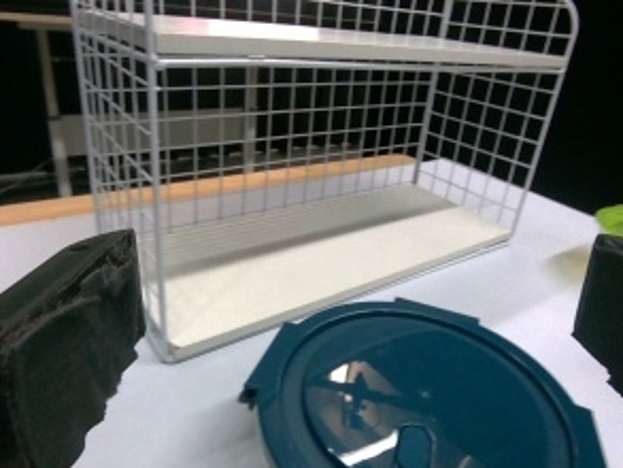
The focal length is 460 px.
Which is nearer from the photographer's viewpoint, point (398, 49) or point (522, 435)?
point (522, 435)

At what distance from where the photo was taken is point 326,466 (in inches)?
6.79

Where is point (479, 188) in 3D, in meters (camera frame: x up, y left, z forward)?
(0.066, -0.245, 0.669)

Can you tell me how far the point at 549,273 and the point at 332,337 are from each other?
0.32 meters

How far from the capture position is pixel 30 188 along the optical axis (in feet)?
5.88

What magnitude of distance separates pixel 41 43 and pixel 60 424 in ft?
6.53

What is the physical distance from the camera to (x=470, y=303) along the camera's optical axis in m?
0.40

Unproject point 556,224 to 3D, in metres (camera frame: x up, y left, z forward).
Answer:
(0.012, -0.312, 0.583)

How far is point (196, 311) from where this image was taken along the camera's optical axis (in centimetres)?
33.3

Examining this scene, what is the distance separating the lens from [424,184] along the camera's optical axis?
657 millimetres

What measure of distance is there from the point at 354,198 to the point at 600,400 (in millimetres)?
321

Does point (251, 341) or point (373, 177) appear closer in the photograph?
point (251, 341)

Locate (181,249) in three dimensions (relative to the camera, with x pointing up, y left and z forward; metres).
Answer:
(-0.014, 0.114, 0.407)

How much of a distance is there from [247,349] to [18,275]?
0.662 feet

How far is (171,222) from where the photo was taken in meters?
0.45

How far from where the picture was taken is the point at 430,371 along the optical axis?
223mm

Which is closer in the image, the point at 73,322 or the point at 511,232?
the point at 73,322

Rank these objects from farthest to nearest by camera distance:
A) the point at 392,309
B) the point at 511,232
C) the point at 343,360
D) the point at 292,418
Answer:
the point at 511,232, the point at 392,309, the point at 343,360, the point at 292,418

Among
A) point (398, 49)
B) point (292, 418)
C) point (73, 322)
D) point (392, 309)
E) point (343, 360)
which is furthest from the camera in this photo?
point (398, 49)

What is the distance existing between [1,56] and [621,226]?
1.99 m

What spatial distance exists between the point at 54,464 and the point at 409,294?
36.1 cm

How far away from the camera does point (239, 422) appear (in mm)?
268

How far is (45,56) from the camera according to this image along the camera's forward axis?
1679 mm
